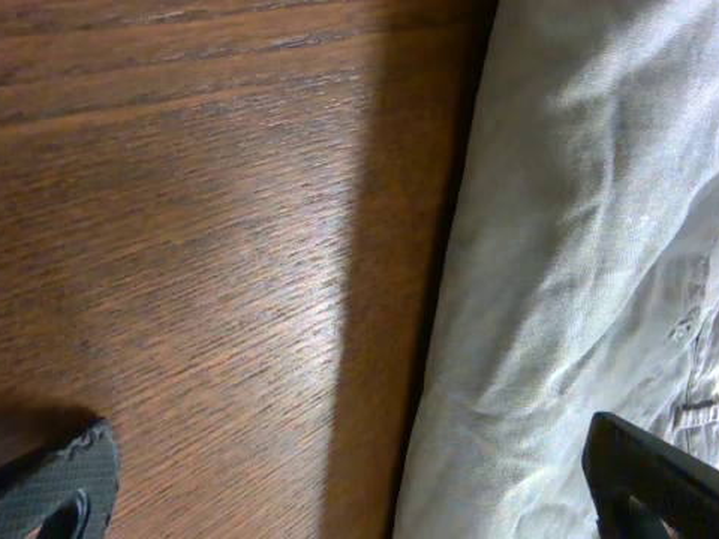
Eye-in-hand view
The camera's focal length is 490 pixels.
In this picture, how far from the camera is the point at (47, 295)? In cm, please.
8.5 cm
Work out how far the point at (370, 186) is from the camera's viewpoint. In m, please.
0.121 m
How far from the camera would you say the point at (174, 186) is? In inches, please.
3.7 in
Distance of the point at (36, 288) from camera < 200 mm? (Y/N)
Y
